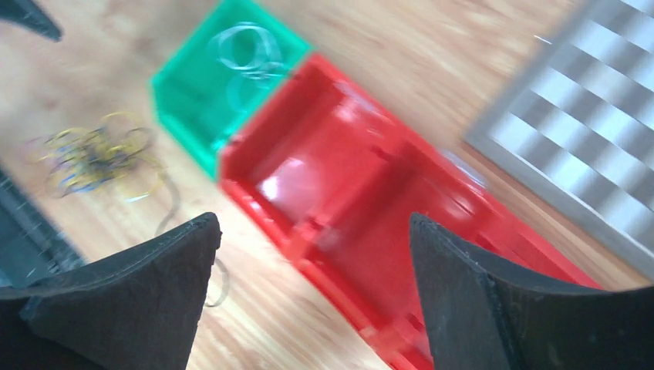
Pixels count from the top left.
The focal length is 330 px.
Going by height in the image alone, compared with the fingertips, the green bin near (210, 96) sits higher.
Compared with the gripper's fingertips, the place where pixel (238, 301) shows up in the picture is lower.
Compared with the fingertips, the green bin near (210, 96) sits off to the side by 14.1 centimetres left.
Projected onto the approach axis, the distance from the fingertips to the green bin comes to 27.5 centimetres.
